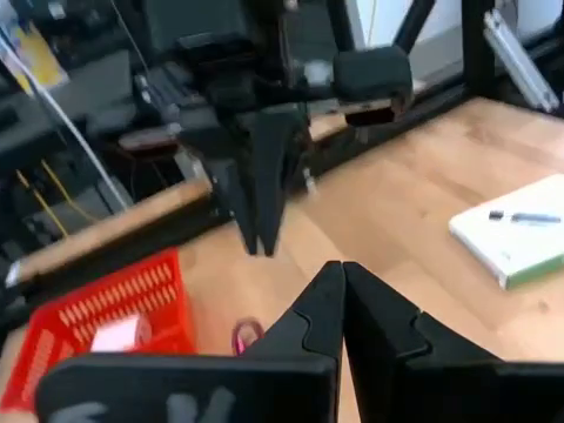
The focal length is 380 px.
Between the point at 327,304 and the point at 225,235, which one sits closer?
the point at 327,304

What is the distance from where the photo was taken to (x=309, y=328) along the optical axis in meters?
0.066

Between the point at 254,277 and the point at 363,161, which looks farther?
the point at 363,161

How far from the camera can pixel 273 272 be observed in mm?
404

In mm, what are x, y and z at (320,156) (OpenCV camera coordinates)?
(53, -76, 530)

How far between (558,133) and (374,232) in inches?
10.19

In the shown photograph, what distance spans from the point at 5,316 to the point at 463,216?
536 millimetres

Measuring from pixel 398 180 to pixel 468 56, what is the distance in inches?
9.29

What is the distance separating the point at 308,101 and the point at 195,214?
33.9cm

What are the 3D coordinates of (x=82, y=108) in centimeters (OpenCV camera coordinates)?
(-36.2, -18.7, 70.1)

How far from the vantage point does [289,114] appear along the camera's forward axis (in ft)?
0.680

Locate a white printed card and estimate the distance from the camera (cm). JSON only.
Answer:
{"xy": [545, 229], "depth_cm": 31.2}

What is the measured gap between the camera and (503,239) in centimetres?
31.8

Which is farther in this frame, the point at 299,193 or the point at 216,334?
the point at 299,193

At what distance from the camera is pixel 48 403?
3.7cm

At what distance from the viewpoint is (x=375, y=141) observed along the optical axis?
1.770ft

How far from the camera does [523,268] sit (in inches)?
11.41

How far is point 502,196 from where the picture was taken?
15.02 inches
